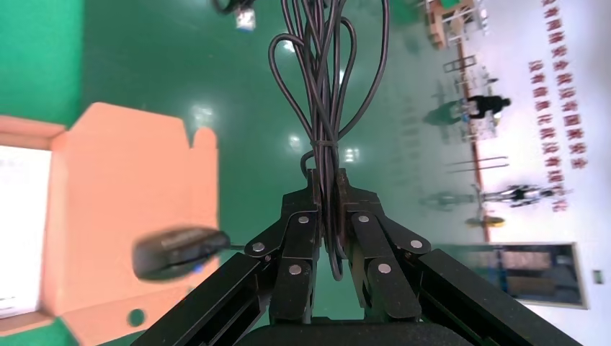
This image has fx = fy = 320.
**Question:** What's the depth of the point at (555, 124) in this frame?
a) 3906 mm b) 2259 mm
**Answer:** a

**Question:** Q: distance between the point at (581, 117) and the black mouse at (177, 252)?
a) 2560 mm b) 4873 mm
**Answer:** b

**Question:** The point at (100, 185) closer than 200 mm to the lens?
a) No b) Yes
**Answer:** a

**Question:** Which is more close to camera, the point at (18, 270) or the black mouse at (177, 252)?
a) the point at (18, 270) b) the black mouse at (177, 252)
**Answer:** a

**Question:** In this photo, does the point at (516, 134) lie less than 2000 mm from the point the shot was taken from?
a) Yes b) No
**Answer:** b

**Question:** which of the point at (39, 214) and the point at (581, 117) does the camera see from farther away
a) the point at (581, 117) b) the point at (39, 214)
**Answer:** a

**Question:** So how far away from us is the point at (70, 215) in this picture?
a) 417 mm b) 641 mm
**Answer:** a

